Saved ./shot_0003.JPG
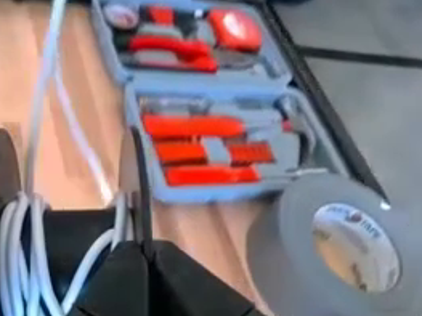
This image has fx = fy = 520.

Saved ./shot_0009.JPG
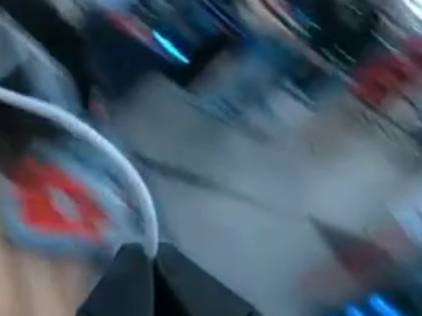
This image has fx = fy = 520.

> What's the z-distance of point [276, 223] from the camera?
3.489 m.
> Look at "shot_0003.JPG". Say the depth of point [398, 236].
0.461 m.
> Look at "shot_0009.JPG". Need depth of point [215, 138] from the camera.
3.634 m.
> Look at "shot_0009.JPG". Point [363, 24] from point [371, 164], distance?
0.977 m.
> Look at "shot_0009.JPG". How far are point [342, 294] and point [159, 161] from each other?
1.213 m.
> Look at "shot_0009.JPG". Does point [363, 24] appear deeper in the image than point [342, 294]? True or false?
True.
